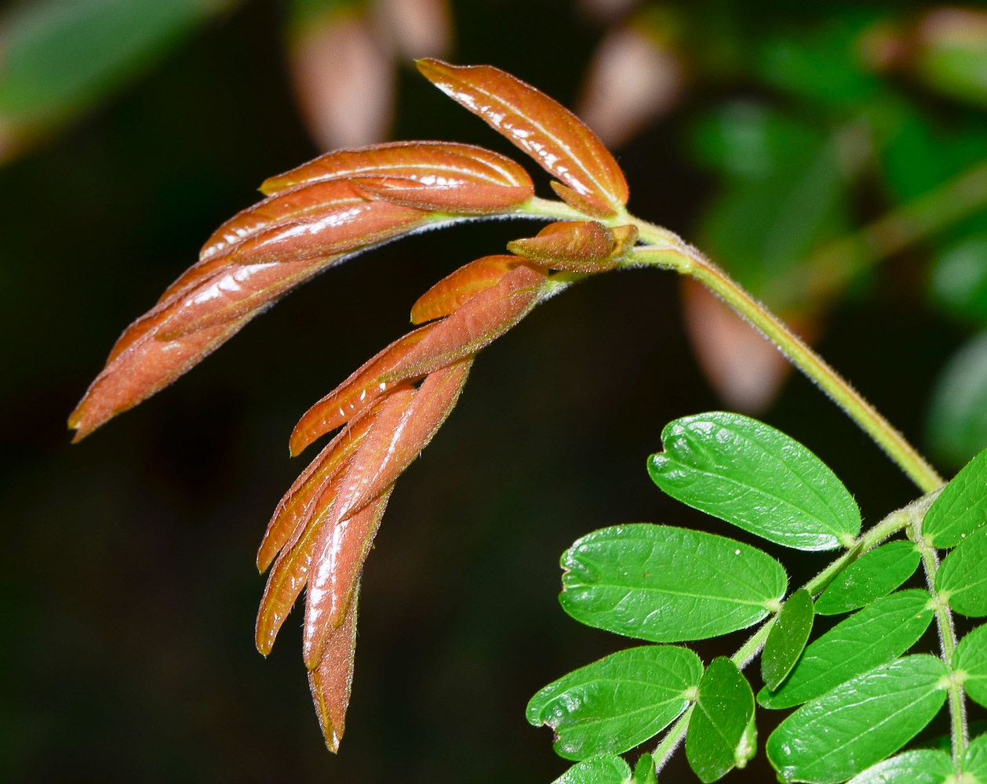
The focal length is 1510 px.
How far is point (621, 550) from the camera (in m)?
0.130
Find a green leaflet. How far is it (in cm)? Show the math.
Location: (668, 582)
Edges: (562, 578), (784, 588)
Size in the image = √((784 - 562)² + (588 - 578)²) = 222 px
Physical size ≈ 1.9 cm
Distance = focal length · physical size / size in the image = 1510 · 1.9 / 222 = 12.9 cm
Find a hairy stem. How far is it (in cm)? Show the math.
Location: (811, 587)
Edges: (654, 753), (938, 489)
Size in the image = √((938 - 654)² + (753 - 489)²) = 388 px
Physical size ≈ 3.3 cm
Distance = focal length · physical size / size in the image = 1510 · 3.3 / 388 = 12.8 cm
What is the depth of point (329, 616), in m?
0.119
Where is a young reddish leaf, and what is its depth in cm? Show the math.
Location: (420, 176)
Edges: (264, 182), (531, 182)
Size in the image = 531 - 264 = 267 px
Physical size ≈ 2.3 cm
Distance = focal length · physical size / size in the image = 1510 · 2.3 / 267 = 13.0 cm
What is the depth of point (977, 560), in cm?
12.3
